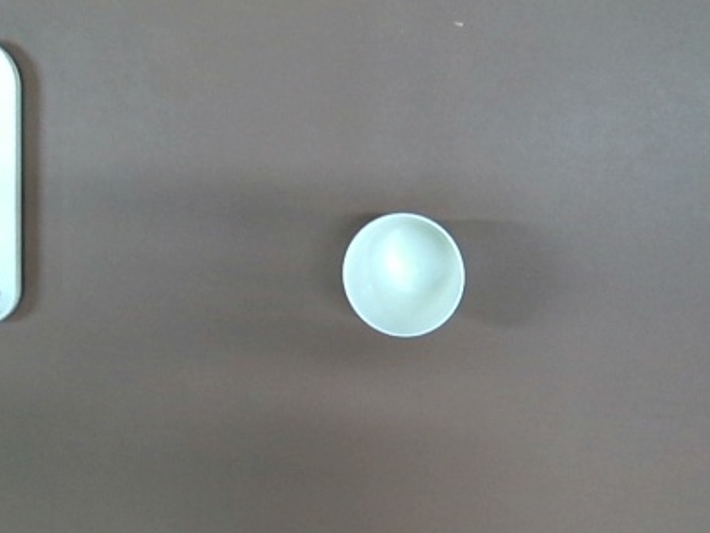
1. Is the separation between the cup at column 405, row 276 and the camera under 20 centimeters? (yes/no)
no
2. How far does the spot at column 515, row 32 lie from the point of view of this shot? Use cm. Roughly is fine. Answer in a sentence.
Looking through the camera, the spot at column 515, row 32 is about 47 centimeters away.
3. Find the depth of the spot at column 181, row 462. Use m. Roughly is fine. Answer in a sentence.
The spot at column 181, row 462 lies at roughly 0.57 meters from the camera.
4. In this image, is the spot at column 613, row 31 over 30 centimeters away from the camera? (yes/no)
yes
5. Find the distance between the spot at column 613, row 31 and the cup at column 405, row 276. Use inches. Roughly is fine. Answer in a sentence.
The cup at column 405, row 276 lies at a distance from the spot at column 613, row 31 of about 8 inches.
